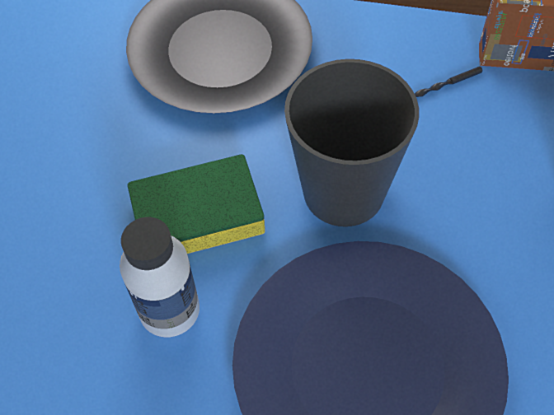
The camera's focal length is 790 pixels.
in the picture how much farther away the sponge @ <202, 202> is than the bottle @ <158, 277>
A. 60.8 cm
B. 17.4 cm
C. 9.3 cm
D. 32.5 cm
C
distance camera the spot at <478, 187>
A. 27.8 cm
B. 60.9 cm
B
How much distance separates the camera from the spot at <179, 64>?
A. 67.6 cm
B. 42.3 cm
A
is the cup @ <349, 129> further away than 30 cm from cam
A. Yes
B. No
A
